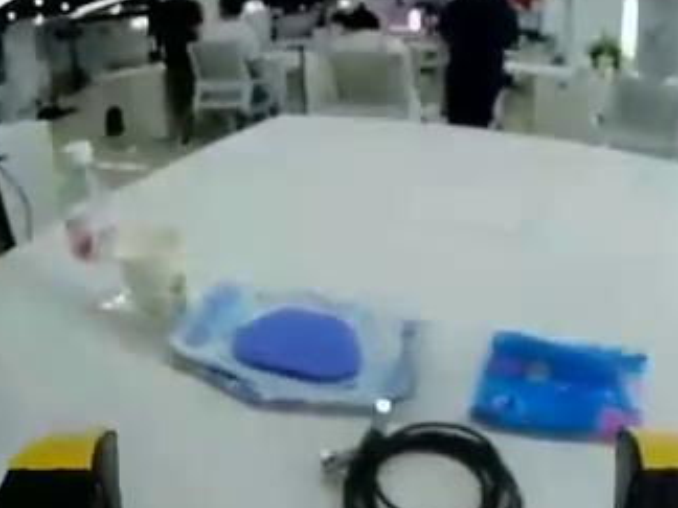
> Out of the spot at (358,435) and the spot at (245,95), which is closer in? Use a full sentence.
When the spot at (358,435) and the spot at (245,95) are compared by distance to the camera, the closer is the spot at (358,435).
> Estimate the distance between the camera and the spot at (392,65). Use a full sentence.
The camera's distance to the spot at (392,65) comes out to 2.44 metres.
> Looking at this photo, is the spot at (586,76) or the spot at (616,193) farther from where the picture was taken? Use a full sentence.
Comparing the spot at (616,193) and the spot at (586,76), the more distant object is the spot at (586,76).
> Tell me the distance between the camera and the spot at (216,47). Use a full sentence.
The distance between the lens and the spot at (216,47) is 2.72 metres.
> What depth does the camera see the spot at (40,350) at? Use a full sentence.
The camera is separated from the spot at (40,350) by 0.37 metres.
> If you measured straight from the spot at (358,435) to the spot at (216,47) with a ruler, what would you get? Use a full sentence.
The direct distance between the spot at (358,435) and the spot at (216,47) works out to 3.00 metres.
